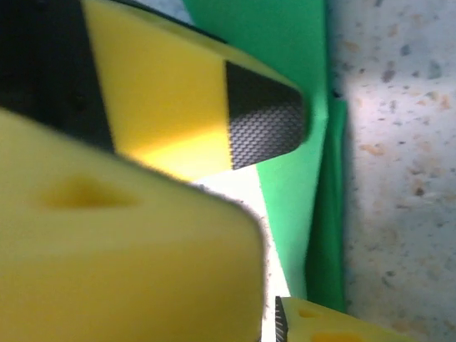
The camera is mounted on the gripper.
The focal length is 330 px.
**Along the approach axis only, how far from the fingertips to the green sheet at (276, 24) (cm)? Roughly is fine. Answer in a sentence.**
Along the gripper's pointing direction, the green sheet at (276, 24) lies ahead of the fingertips by 3 cm.

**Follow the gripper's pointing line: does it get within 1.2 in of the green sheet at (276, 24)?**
No.

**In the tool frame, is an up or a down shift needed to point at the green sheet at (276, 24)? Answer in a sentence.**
In the tool frame, the vertical direction toward the green sheet at (276, 24) is up.

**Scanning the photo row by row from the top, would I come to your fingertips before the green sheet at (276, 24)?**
No.

